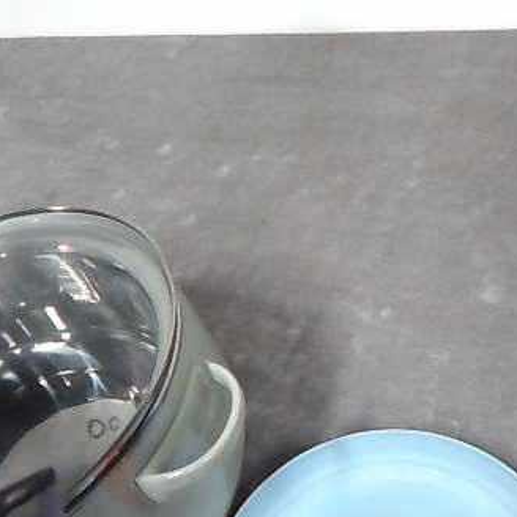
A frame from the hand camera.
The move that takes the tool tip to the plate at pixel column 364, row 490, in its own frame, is 33 millimeters to the right, 163 millimeters down and 256 millimeters forward.
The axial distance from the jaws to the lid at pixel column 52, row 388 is 333 millimeters.
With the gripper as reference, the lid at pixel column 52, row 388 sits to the left.
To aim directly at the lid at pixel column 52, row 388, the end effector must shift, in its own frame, down.
